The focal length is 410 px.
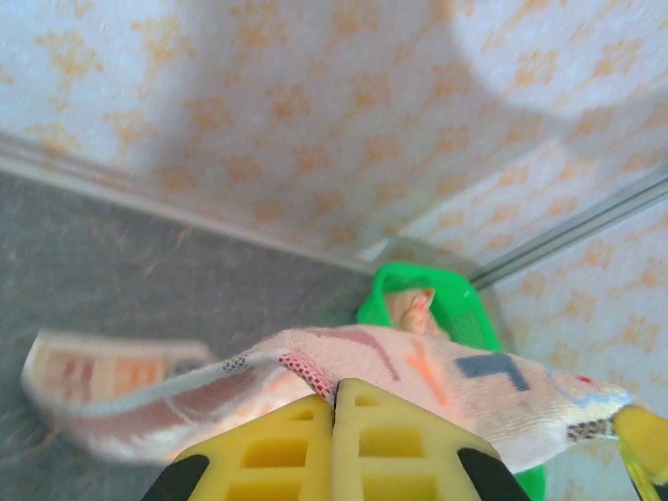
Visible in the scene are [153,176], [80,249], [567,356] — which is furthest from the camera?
[567,356]

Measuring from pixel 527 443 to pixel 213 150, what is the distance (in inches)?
18.39

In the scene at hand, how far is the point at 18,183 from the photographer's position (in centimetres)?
47.1

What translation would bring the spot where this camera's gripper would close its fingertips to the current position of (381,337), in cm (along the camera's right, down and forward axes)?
(2.0, 0.1, 7.4)

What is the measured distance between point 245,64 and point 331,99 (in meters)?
0.104

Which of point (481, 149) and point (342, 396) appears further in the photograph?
point (481, 149)

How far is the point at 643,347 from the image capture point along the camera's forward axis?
61.7cm

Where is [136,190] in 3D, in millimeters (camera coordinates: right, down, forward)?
(-263, -83, 558)

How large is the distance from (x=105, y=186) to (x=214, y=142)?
16.2 centimetres

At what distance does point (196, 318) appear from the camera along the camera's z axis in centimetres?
51.9

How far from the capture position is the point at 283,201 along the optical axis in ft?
2.041

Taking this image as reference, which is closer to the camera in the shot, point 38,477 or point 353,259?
point 38,477

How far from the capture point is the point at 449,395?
0.181 meters

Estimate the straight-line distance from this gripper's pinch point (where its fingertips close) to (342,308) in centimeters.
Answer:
58.7

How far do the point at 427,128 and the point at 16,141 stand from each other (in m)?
0.500

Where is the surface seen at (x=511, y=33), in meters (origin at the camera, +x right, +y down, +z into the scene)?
(0.192, -0.229, 0.427)

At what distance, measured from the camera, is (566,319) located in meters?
0.720

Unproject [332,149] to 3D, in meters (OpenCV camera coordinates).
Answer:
(0.005, -0.134, 0.543)

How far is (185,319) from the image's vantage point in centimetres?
51.0

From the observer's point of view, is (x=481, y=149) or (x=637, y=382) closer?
(x=481, y=149)

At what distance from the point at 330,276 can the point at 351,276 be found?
4.8 centimetres

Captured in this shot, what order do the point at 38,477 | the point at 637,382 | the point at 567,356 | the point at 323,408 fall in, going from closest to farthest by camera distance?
1. the point at 323,408
2. the point at 38,477
3. the point at 637,382
4. the point at 567,356

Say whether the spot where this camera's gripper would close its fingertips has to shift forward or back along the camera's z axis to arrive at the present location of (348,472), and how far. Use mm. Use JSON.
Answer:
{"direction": "back", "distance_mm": 35}

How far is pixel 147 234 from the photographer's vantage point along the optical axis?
0.537 m

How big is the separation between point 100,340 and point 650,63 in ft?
2.275

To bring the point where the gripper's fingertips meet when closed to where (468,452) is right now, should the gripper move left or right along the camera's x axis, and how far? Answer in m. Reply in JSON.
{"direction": "right", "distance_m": 0.020}

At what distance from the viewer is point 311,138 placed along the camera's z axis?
0.524 meters
